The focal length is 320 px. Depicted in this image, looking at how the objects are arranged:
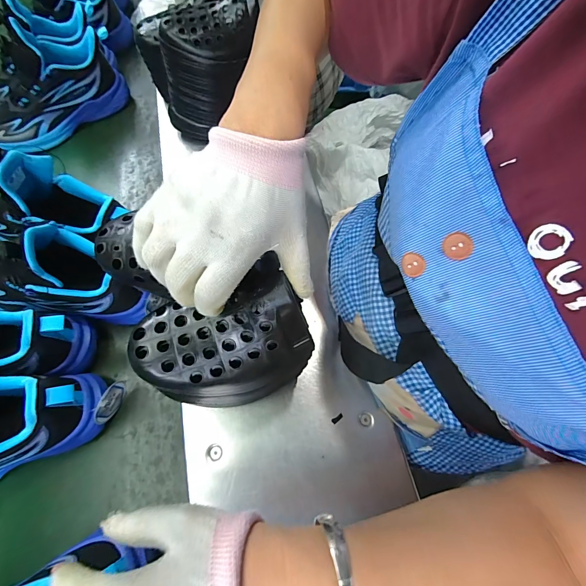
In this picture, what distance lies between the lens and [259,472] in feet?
1.167

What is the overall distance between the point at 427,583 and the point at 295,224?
0.235 metres

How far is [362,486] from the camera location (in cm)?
35.1

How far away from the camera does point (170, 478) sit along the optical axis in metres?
0.371

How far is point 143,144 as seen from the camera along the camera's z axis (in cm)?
56.7

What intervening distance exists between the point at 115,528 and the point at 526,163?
32.9 centimetres

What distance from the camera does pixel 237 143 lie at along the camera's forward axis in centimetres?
18.8

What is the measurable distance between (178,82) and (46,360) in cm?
41.0

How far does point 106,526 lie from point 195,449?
0.474 ft

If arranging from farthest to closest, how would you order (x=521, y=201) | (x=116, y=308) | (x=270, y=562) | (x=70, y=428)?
(x=116, y=308) → (x=70, y=428) → (x=270, y=562) → (x=521, y=201)

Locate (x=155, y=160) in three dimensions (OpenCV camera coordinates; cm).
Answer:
(-24.3, -23.5, 54.8)

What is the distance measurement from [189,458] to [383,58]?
42.2 centimetres

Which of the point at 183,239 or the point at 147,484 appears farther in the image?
the point at 147,484

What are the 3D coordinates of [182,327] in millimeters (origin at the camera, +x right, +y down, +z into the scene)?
(-88, 27, 255)

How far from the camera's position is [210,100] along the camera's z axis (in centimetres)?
47.0

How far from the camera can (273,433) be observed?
37.0 cm

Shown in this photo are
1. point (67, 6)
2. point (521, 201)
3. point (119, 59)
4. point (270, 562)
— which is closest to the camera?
point (521, 201)

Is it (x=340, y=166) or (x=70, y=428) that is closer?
(x=70, y=428)

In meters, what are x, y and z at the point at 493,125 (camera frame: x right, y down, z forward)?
(0.105, -0.089, 0.166)

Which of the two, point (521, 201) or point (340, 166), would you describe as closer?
point (521, 201)

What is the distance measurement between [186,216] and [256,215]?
0.043m

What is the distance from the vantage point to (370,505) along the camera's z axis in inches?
13.50

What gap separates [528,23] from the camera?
151 mm
